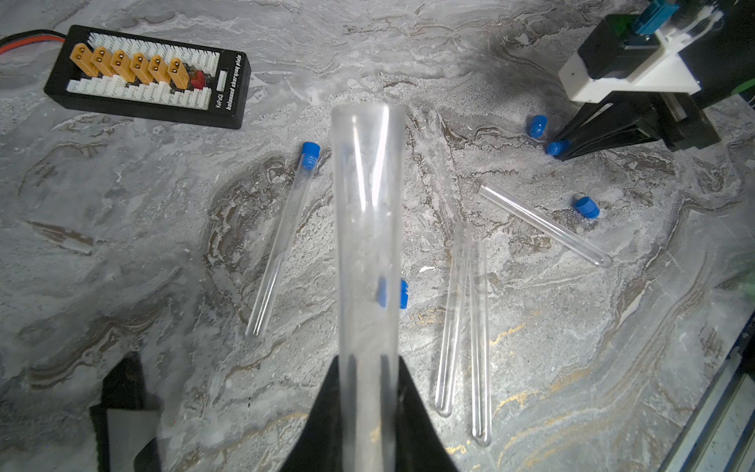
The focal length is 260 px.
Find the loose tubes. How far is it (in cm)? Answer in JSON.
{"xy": [544, 225], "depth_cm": 27.6}
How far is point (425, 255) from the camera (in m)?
0.244
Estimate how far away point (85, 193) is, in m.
0.208
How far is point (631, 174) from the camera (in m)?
0.320
